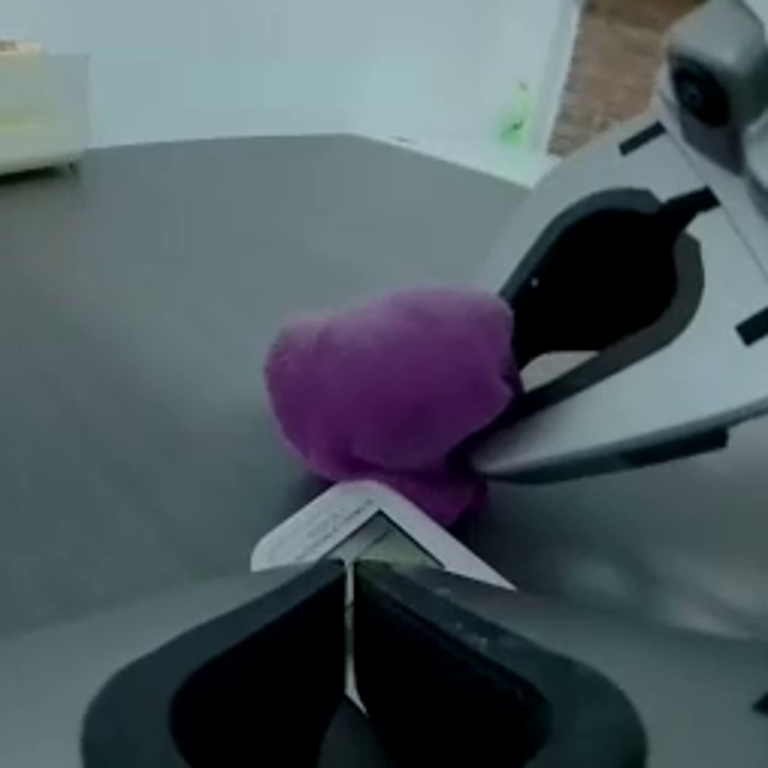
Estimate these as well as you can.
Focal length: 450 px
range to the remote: 12.7 cm
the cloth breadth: 6.3 cm
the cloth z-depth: 11.2 cm
